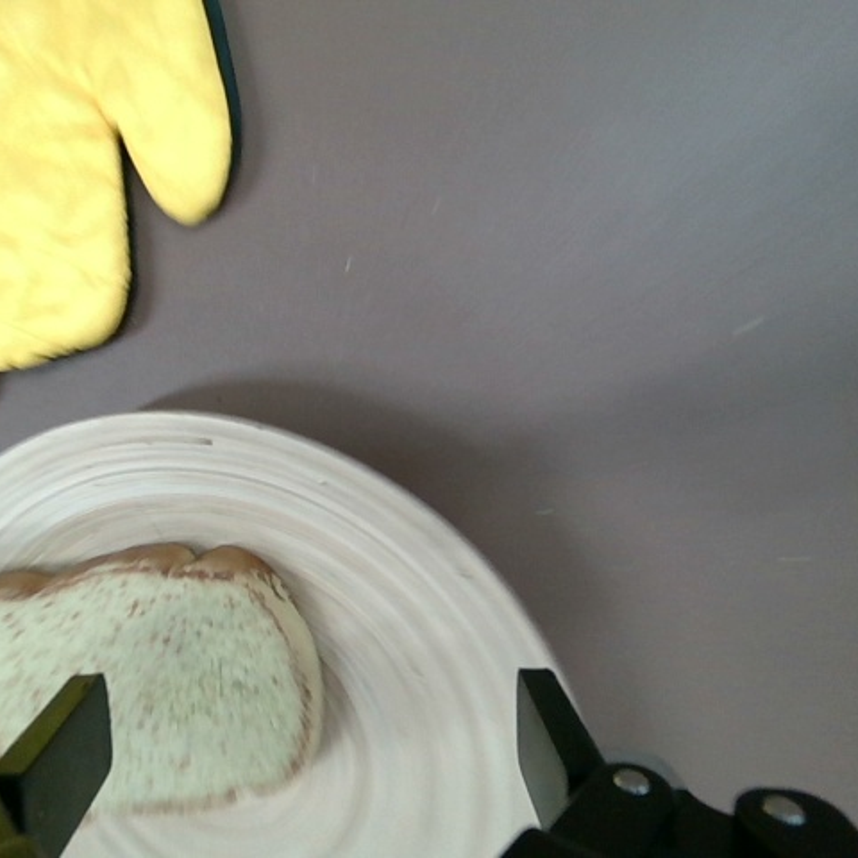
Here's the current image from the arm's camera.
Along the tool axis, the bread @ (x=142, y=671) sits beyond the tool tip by 3.8 inches.
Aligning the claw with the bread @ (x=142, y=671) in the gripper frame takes 2.8 inches to the left and 1.7 inches down.
